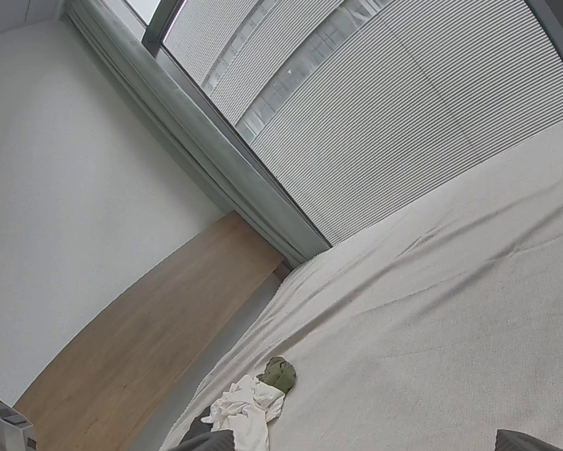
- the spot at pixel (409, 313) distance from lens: 41.2 centimeters.
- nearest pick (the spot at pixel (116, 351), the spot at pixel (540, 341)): The spot at pixel (540, 341).
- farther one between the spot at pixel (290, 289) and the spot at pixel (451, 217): The spot at pixel (290, 289).
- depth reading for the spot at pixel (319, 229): 150.4 centimeters.
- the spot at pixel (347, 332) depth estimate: 52.2 centimeters.
